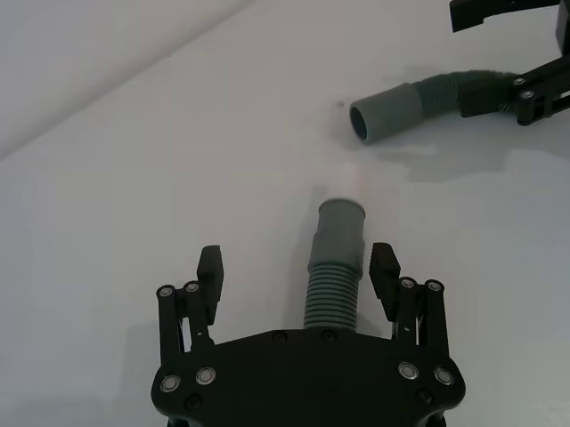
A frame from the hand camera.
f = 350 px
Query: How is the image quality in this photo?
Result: Slightly soft and a bit dim
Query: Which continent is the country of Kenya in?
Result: Kenya is in Africa.
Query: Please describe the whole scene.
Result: A black two-fingered gripper reaches in from the bottom, with its fingers open on either side of a grey-green ribbed hose. Another similar hose lies farther off on the pale surface, and parts of another black gripper show at the upper right.
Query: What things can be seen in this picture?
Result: Ribbed hoses, black grippers, a pale surface
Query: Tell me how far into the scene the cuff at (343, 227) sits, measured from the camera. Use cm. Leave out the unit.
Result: 16.5
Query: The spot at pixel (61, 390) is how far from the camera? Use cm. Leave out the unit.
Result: 13.6
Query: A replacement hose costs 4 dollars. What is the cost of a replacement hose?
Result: A replacement hose costs 4 dollars.
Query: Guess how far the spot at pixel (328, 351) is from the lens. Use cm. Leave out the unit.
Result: 10.1
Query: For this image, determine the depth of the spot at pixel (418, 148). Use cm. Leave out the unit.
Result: 22.1
